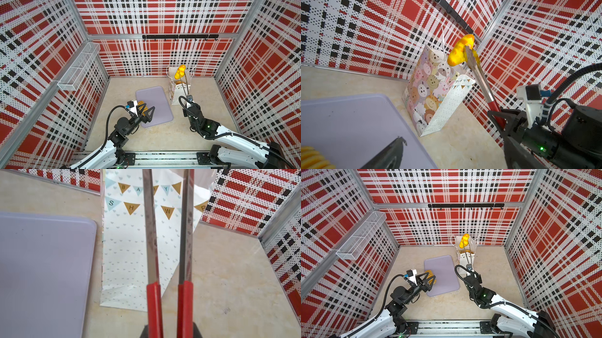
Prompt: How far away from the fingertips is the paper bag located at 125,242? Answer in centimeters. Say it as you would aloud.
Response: Fourteen centimetres

